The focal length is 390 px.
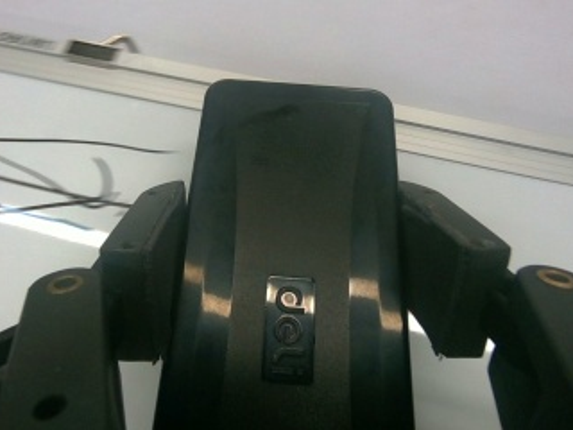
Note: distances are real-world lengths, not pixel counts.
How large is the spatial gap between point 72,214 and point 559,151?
0.529ft

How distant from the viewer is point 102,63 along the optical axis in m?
0.134

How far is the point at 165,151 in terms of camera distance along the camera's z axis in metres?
0.128

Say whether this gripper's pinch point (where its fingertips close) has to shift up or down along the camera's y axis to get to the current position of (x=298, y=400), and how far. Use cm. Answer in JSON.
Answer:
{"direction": "down", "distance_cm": 2.6}

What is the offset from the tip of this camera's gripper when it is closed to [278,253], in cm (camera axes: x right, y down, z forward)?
(-0.2, 0.1, -3.5)

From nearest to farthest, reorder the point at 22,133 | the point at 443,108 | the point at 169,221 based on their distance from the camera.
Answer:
the point at 169,221, the point at 22,133, the point at 443,108

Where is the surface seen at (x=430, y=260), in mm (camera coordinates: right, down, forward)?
(28, 9, 78)

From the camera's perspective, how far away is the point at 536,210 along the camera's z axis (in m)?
0.130

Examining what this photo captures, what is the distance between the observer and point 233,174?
0.085m

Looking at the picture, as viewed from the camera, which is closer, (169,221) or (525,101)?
(169,221)

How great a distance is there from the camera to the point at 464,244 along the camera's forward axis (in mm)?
69

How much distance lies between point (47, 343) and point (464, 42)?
180 millimetres

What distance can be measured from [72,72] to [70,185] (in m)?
0.044

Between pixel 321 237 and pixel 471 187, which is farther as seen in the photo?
pixel 471 187

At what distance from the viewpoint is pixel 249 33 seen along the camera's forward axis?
0.159 metres

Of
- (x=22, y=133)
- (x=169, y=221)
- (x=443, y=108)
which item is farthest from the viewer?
(x=443, y=108)

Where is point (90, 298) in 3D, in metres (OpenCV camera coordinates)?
(-0.032, 0.014, 0.061)

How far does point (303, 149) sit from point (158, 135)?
0.065 meters

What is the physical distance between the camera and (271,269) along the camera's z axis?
77 millimetres

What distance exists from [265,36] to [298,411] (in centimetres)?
14.2

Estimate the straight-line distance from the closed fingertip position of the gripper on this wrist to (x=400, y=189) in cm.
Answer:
3.5

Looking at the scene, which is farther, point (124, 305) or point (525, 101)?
point (525, 101)

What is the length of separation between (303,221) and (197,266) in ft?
0.077

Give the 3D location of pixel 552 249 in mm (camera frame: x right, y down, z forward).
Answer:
(82, 11, 126)

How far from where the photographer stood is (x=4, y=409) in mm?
41

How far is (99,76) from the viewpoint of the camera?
13.4 cm

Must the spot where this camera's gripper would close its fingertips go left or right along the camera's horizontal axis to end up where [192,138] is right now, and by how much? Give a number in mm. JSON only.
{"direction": "left", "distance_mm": 33}
